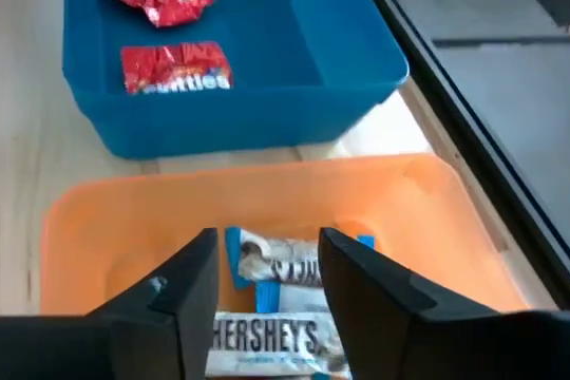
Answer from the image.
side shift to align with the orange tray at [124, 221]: Left: 6.7 cm
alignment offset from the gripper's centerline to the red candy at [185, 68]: Left: 5.2 cm and up: 5.0 cm
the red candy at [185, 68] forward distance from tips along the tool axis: 15.2 cm
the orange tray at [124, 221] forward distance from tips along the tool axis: 4.7 cm
